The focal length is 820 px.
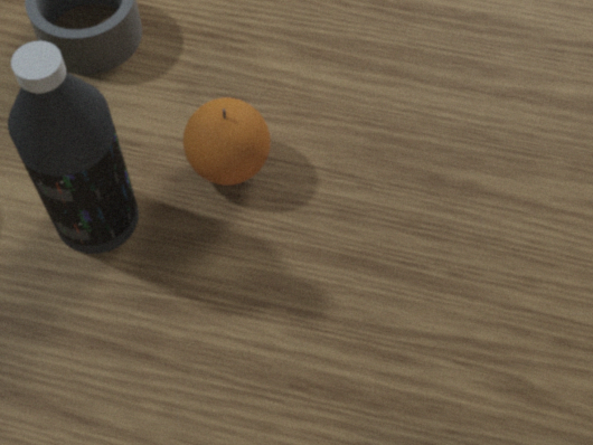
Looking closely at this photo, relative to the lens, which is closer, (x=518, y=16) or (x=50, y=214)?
(x=50, y=214)

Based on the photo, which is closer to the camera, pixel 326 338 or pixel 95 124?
pixel 95 124

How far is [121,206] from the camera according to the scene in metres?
0.62

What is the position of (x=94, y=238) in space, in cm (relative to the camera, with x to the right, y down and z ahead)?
(-15.5, 1.2, 62.8)

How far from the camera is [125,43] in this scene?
0.73 meters

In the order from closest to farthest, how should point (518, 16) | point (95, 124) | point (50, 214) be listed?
point (95, 124) → point (50, 214) → point (518, 16)

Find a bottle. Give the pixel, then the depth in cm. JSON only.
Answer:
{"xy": [71, 152], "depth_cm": 53.1}

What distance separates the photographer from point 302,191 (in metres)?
0.68

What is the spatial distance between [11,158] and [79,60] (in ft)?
0.34

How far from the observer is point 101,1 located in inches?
30.51

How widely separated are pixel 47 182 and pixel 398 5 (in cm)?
39.3

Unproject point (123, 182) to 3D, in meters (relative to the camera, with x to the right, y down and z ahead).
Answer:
(-0.127, -0.029, 0.605)

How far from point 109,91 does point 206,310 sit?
0.23 meters

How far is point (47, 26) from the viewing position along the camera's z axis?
700 millimetres

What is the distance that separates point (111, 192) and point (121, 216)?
3.7 cm

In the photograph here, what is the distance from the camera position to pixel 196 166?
0.65m

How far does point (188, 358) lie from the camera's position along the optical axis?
610mm

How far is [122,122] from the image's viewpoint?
712 millimetres
